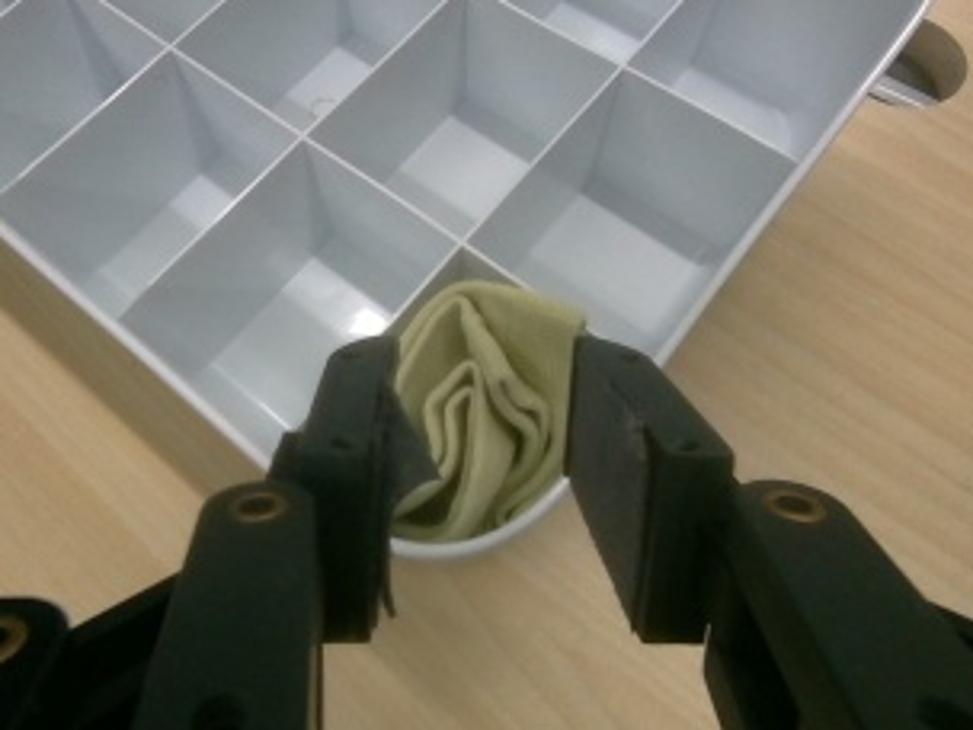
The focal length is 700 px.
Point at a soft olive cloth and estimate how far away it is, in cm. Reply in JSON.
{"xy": [488, 340], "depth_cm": 16.3}
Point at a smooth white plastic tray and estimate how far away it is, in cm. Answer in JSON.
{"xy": [132, 152], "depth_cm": 24.3}
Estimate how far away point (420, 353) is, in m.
0.170
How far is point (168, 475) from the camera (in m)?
0.234
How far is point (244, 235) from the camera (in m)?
0.217
